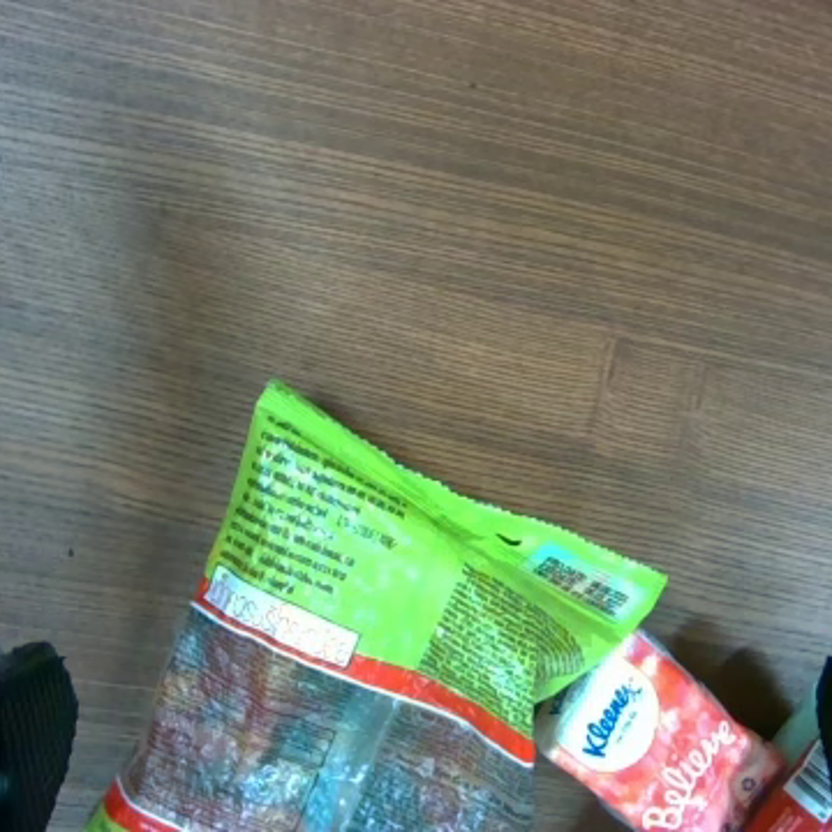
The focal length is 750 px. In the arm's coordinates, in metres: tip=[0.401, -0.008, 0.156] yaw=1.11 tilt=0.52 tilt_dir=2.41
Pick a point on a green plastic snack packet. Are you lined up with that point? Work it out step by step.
Green plastic snack packet: at (405, 608)
Where the gripper would land: (381, 548)
Error right in the picture ≈ 0.007 m
Error up in the picture ≈ -0.018 m
Picture right, in the arm's axes = (cos(yaw), sin(yaw)) = (cos(1.11), sin(1.11)) = (0.445, 0.896)
Picture up, in the arm's axes = (-sin(yaw), cos(yaw)) = (-0.896, 0.445)
Move = error right × picture right + error up × picture up = 0.007 × (0.445, 0.896) + (-0.018) × (-0.896, 0.445) = (0.019, -0.002) m
Target = tip + move = (0.401, -0.008) + (0.019, -0.002) = (0.420, -0.010) m
Length of the move = √(0.019² + (-0.002)²) = 0.019 m
Lined up (within 0.02 m)? 0.019 < 0.02, so yes
